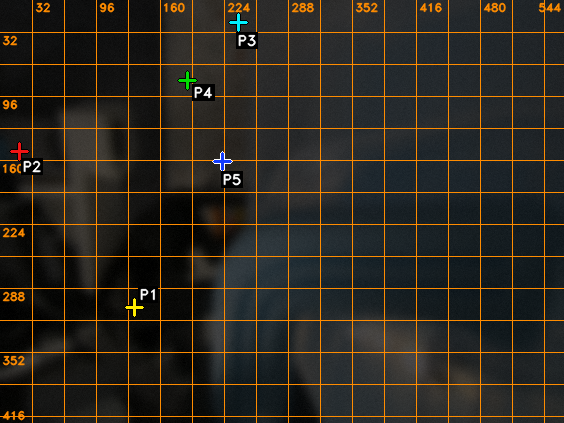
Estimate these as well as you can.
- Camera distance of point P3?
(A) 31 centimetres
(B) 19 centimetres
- A
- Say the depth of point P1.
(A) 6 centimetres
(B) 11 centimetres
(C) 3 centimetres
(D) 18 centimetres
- B
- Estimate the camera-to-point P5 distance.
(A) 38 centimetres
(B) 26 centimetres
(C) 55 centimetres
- A
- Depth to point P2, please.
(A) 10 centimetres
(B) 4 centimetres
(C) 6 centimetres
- A
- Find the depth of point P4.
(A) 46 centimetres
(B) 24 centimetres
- A
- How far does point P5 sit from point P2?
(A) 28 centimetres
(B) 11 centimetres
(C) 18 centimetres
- A
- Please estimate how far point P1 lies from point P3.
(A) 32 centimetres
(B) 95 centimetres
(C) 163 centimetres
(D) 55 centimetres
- A
